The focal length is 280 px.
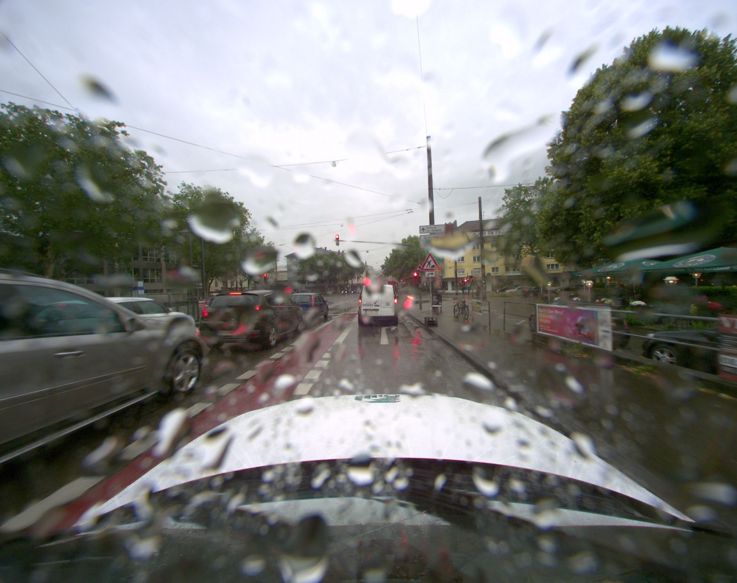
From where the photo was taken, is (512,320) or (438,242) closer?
(512,320)

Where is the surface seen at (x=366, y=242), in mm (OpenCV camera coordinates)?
(-615, -3832, 22436)

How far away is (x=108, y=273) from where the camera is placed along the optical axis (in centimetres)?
4889

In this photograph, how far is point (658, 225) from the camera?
16935 mm

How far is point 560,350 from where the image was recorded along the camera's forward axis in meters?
6.25

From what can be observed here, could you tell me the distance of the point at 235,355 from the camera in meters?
6.78

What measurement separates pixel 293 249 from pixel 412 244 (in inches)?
400

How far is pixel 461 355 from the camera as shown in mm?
6230

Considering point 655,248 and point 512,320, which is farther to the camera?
point 655,248

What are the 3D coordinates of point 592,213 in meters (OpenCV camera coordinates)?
(14.57, -4.99, 18.37)

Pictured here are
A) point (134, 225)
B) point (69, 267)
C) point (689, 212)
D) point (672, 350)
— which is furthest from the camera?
point (69, 267)

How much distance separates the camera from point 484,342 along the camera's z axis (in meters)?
7.45

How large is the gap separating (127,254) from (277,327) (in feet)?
143

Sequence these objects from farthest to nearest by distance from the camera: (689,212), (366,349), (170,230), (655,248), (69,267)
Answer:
(170,230), (69,267), (655,248), (689,212), (366,349)

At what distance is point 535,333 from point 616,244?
52.0ft

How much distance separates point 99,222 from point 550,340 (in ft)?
112

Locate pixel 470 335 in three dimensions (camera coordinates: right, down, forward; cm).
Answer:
(297, 138, 845)

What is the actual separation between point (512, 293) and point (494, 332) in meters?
35.2

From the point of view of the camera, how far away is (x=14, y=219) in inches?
1099

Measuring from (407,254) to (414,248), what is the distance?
2.17 feet

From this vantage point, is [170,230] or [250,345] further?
[170,230]

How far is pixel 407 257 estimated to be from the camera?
765 inches

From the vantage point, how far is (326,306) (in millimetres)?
13194
